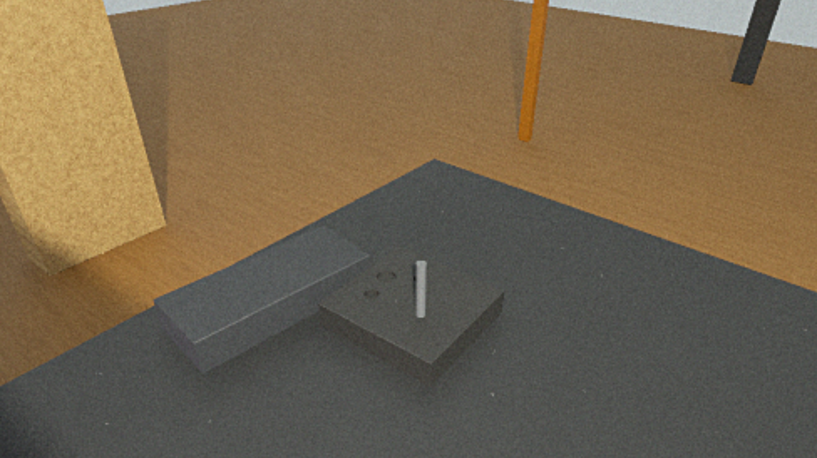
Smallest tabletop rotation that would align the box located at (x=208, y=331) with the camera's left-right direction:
43 deg
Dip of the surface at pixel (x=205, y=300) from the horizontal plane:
0 deg
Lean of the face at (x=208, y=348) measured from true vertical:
1 deg
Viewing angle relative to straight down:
58 deg
